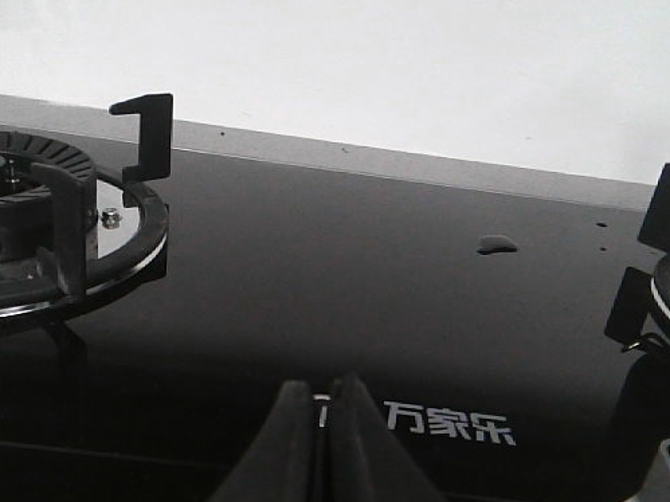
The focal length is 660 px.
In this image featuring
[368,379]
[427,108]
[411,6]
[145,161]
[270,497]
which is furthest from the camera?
[427,108]

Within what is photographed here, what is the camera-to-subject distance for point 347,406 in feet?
0.333

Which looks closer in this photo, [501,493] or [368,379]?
[501,493]

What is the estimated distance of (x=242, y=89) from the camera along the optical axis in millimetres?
541

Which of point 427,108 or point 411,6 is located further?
point 427,108

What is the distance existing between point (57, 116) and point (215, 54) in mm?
132

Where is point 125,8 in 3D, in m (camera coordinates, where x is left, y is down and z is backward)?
(0.163, -0.188, -0.512)

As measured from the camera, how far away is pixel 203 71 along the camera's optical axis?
0.534m

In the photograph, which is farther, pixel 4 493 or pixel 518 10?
pixel 518 10

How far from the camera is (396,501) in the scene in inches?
3.04

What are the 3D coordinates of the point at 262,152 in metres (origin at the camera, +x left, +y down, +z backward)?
(0.056, -0.076, -0.508)

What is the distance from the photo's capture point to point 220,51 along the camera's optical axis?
1.730 ft

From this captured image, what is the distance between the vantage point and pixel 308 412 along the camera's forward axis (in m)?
0.099

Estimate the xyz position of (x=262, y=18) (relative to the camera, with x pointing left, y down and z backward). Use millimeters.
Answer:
(57, -182, -517)

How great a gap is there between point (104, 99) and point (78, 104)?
2.2cm

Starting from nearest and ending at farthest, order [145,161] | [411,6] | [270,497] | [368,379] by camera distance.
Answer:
1. [270,497]
2. [368,379]
3. [145,161]
4. [411,6]

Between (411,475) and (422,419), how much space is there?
0.168 meters

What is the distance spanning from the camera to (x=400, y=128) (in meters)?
0.557

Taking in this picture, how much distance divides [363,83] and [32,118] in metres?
0.257

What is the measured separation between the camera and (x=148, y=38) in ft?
1.711

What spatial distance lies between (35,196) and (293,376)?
137mm

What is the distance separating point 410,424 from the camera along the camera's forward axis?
0.242 meters

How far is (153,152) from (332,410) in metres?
0.299
